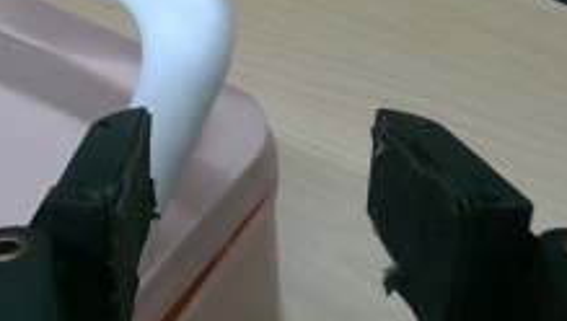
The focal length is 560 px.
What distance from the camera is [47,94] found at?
0.197m

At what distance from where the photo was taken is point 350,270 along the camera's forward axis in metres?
0.309

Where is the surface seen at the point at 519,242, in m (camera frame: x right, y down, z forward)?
(0.029, 0.010, 0.076)

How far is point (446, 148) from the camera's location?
0.089 meters

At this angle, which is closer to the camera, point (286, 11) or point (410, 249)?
point (410, 249)

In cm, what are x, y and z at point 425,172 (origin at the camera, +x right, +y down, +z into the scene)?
(2.0, 0.1, 8.4)

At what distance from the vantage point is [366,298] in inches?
11.80

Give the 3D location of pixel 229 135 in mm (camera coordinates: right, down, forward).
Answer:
(-18, -8, 182)

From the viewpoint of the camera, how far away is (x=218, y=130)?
0.183 metres

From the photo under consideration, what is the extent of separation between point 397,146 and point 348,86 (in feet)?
0.961

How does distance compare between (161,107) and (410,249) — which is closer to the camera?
(410,249)

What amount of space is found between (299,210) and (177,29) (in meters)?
0.219

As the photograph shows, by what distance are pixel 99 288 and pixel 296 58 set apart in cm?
33.9

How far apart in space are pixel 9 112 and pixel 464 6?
1.107ft

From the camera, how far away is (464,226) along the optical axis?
75 millimetres

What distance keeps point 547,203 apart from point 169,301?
0.789ft

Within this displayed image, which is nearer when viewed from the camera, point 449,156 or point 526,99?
point 449,156

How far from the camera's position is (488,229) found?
7.5 centimetres

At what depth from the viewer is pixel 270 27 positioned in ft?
1.364

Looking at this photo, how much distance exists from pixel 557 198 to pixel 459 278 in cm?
28.1

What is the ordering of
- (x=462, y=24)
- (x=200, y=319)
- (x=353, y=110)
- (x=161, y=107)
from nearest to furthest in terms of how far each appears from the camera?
(x=161, y=107) → (x=200, y=319) → (x=353, y=110) → (x=462, y=24)

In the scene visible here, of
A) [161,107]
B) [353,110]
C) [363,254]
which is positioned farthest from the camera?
[353,110]

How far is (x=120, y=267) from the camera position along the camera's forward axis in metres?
0.075
